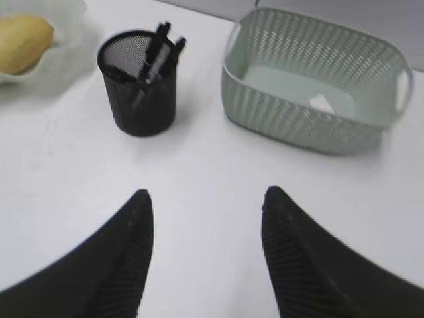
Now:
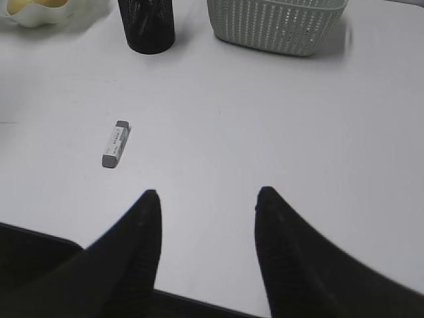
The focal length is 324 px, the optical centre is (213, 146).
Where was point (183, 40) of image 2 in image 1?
[186, 117]
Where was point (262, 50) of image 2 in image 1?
[283, 141]
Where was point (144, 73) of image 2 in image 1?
[134, 167]
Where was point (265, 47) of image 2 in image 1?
[286, 139]
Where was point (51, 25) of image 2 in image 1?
[15, 85]
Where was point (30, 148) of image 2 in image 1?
out of view
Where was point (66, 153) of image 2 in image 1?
hidden
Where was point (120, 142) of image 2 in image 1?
hidden
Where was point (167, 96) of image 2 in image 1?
[161, 207]
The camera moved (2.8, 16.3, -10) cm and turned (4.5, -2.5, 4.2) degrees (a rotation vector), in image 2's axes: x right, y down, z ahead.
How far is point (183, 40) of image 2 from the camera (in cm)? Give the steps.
In image 1: (186, 117)
Lens distortion: small
Without the rotation = (186, 117) rotated by (-4.5, 2.5, -4.2) degrees = (199, 144)
Shift in y = 144 - 40 = 104 px
Pixels from centre = 144 - 146 = -2 px
Depth = (focal length · move down - pixels from centre · move ahead) / shift = (324 · 16.3 - (-2) · (-10)) / 104 = (5281.2 - 20) / 104 = 5261.2 / 104 = 50.6 cm
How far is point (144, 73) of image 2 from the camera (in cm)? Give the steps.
In image 1: (134, 167)
Lens distortion: small
Without the rotation = (134, 167) rotated by (-4.5, 2.5, -4.2) degrees = (151, 198)
Shift in y = 198 - 73 = 125 px
Pixels from centre = 198 - 146 = 52 px
Depth = (focal length · move down - pixels from centre · move ahead) / shift = (324 · 16.3 - 52 · (-10)) / 125 = (5281.2 - (-520)) / 125 = 5801.2 / 125 = 46.4 cm
